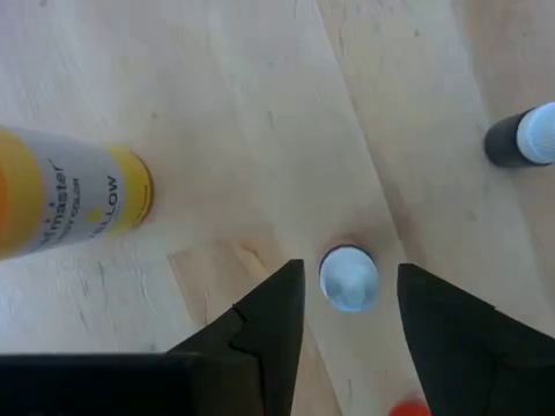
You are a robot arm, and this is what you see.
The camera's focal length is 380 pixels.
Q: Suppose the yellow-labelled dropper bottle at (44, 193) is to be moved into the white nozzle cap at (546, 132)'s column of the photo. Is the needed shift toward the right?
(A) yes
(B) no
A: A
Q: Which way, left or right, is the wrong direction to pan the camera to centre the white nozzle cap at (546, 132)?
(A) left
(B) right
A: A
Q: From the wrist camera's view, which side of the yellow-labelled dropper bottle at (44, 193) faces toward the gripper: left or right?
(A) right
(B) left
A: A
